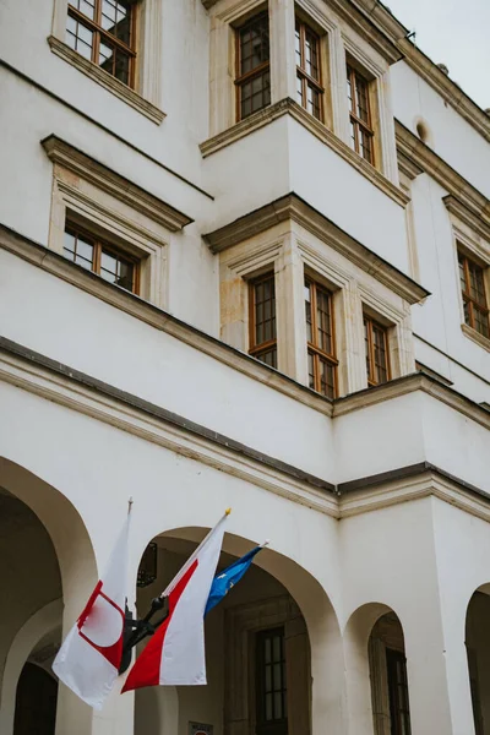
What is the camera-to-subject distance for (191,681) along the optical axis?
8.62 metres

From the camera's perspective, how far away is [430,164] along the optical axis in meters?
21.5

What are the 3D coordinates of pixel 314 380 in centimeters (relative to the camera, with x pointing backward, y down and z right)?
(-1460, 17, 91)

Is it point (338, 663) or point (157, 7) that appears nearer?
point (338, 663)

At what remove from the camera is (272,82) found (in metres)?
15.9

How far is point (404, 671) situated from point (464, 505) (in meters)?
3.34

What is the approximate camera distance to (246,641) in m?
14.5

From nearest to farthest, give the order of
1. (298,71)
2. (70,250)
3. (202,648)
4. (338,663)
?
1. (202,648)
2. (338,663)
3. (70,250)
4. (298,71)

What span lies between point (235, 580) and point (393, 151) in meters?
10.2

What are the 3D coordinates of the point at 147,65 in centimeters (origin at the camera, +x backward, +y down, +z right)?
(-1598, -433, -140)

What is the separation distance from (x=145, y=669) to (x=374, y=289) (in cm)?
864

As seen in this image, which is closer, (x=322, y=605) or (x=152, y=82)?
(x=322, y=605)

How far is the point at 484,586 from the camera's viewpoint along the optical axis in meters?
12.6

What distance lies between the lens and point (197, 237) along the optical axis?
50.9ft

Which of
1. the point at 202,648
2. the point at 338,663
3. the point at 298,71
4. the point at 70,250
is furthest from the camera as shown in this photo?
the point at 298,71

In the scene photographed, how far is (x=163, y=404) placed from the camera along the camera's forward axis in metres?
11.0

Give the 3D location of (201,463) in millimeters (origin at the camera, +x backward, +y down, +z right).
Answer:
(-11117, 960, -434)

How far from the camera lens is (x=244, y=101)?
16625 millimetres

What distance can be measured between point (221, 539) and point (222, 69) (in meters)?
9.43

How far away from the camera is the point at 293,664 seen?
542 inches

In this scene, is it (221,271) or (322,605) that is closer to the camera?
(322,605)

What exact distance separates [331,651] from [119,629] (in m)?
3.93

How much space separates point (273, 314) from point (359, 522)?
3.58m
